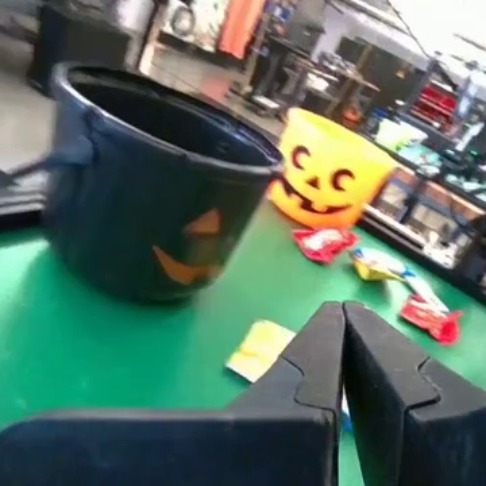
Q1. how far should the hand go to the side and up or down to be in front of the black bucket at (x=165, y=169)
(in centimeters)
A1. left: 9.4 cm; up: 1.0 cm

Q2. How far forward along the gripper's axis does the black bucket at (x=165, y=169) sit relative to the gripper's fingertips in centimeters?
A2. 16.3 cm

